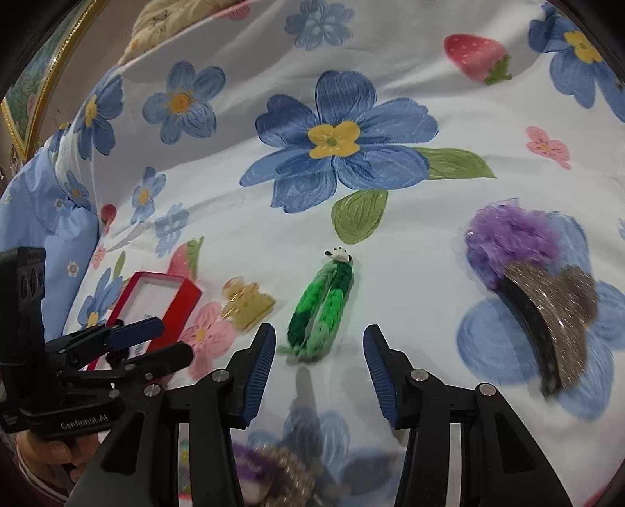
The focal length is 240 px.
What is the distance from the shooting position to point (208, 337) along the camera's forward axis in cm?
20.3

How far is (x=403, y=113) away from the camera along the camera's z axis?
268 mm

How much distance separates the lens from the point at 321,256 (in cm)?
20.3

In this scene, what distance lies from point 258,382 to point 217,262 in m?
0.201

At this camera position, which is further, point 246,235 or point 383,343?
point 246,235

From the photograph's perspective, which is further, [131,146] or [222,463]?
[131,146]

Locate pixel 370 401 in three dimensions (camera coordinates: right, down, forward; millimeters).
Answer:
(32, 80, 125)

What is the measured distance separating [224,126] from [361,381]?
1.364ft

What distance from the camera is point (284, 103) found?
1.025 feet

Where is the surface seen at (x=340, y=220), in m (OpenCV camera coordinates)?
(0.021, -0.042, 0.214)

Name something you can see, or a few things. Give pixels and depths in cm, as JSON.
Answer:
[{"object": "green clip", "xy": [322, 308], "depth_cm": 16.2}, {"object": "floral sheet", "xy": [274, 218], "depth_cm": 25.5}]

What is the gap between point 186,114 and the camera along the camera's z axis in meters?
0.319

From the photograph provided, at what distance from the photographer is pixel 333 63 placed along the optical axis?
268mm

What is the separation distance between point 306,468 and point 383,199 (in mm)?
221

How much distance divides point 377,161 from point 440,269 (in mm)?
154

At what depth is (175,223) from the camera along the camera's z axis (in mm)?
361

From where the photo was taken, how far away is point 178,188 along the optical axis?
1.273 feet
